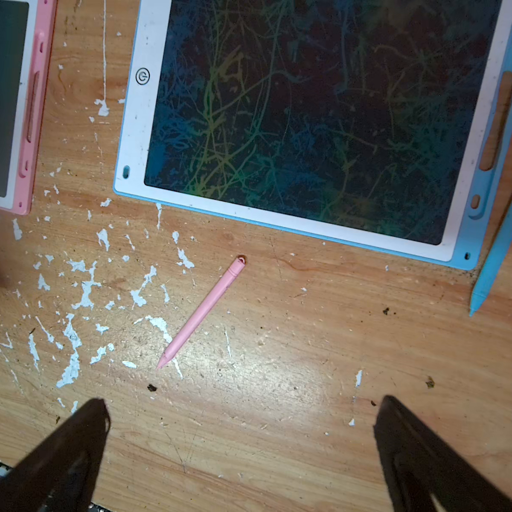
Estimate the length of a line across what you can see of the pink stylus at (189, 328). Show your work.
True size ≈ 11.9 cm
Endpoints: (158, 368), (245, 256)
Apparent size = sqrt((245 - 158)^2 + (368 - 256)^2) = 142 px
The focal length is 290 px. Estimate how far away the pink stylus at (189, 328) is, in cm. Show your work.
Depth = focal length * true size / apparent size = 290 * 11.9 / 142 = 24.3 cm
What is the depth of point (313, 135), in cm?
21.4
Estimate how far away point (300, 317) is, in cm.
22.4
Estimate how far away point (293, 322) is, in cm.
22.6
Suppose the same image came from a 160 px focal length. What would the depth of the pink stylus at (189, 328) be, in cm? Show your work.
Depth = focal length * true size / apparent size = 160 * 11.9 / 142 = 13.4 cm
